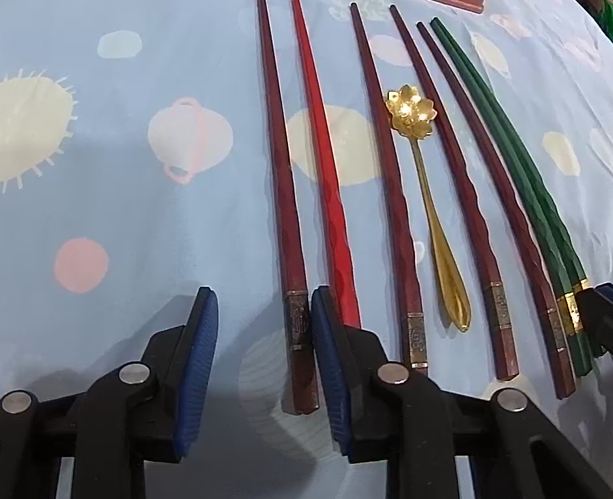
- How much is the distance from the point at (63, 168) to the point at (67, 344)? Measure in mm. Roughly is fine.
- 69 millimetres.
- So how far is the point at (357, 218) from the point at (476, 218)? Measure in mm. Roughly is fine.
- 57 millimetres.
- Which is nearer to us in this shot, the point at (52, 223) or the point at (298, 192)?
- The point at (52, 223).
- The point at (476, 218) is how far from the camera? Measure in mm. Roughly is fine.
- 167 millimetres.
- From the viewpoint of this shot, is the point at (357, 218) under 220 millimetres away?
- Yes.
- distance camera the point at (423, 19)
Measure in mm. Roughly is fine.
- 241 millimetres.
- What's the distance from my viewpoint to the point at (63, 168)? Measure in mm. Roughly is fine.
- 131 millimetres.
